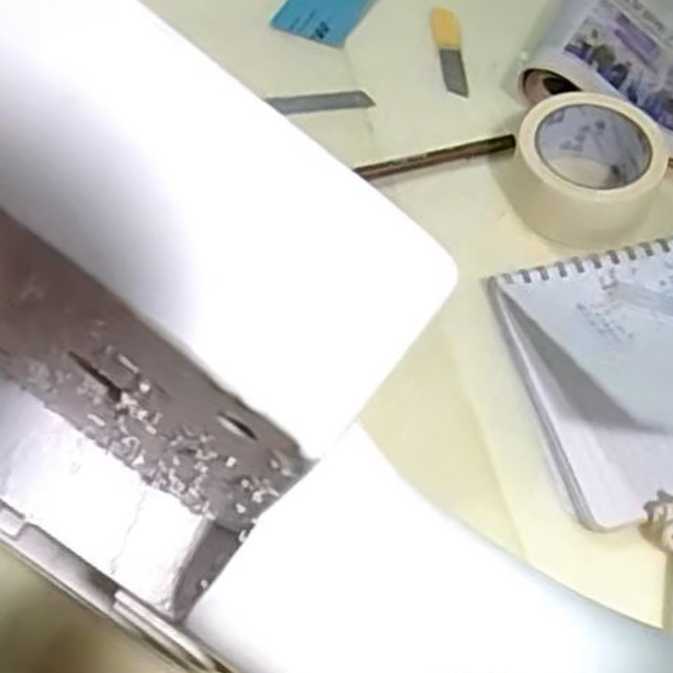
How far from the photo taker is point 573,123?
0.593 m

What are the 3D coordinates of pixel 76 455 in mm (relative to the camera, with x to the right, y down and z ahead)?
(-43, 20, 159)

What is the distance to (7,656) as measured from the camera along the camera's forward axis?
44.7 cm

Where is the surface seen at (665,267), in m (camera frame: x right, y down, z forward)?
(0.215, -0.045, 0.543)

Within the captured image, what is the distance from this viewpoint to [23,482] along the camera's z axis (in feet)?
0.510

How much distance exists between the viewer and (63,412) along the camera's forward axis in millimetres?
160

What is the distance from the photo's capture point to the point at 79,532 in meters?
0.155

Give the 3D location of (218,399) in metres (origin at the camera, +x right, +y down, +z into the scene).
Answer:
(-0.011, 0.006, 0.092)

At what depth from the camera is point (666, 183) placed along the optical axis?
58.8cm

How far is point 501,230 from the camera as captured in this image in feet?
2.016

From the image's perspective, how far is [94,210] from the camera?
0.289ft

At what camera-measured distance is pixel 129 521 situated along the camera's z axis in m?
0.157
